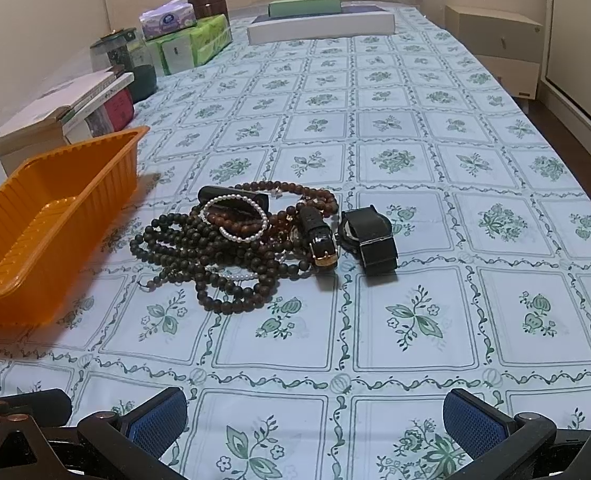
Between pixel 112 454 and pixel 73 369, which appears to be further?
pixel 73 369

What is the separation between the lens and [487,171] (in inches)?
14.72

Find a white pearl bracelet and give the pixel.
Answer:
[236,217]

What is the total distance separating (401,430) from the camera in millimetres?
185

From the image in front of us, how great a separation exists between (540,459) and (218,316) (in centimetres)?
23.5

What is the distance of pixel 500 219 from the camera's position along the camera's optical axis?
311 millimetres

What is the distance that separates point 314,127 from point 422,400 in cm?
37.6

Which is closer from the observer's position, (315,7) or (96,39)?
(315,7)

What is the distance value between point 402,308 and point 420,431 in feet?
0.295

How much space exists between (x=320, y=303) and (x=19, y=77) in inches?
66.64

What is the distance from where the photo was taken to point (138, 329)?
10.59 inches

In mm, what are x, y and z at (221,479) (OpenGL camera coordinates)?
(-40, -122, -175)

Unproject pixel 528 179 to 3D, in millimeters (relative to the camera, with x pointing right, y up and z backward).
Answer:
(239, 70, -356)

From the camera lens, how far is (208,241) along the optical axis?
324 millimetres

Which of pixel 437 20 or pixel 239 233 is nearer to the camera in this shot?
pixel 239 233

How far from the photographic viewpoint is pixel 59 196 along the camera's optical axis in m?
0.473

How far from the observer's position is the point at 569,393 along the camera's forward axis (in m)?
0.179

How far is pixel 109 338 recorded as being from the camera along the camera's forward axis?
26.5cm
